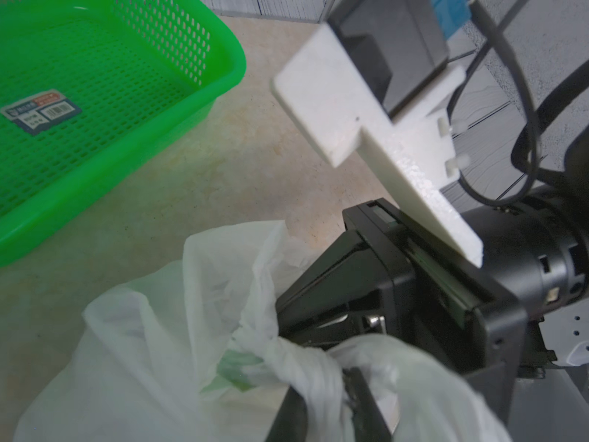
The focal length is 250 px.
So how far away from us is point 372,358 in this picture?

0.079 m

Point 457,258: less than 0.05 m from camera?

no

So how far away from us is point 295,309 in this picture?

0.105 m

